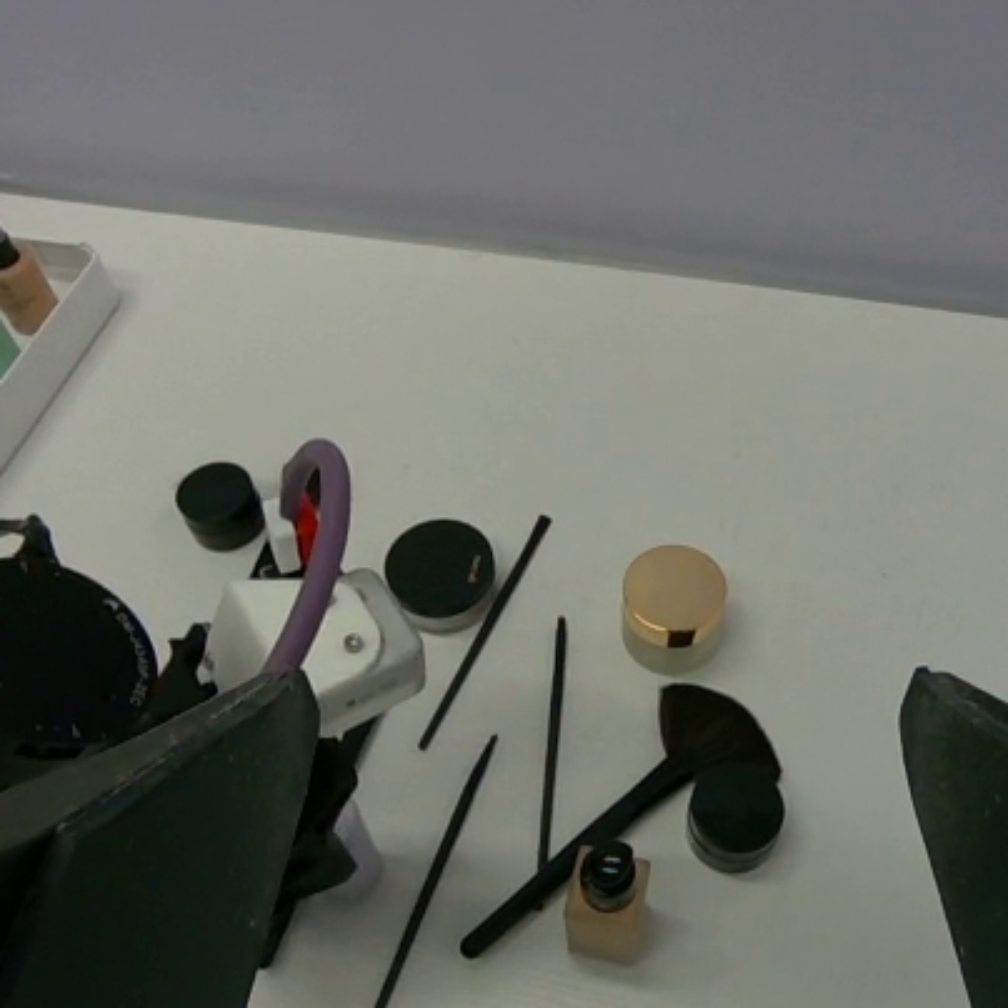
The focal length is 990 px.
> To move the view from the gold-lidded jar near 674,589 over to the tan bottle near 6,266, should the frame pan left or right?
left
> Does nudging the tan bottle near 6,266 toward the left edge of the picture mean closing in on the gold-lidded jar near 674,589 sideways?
no
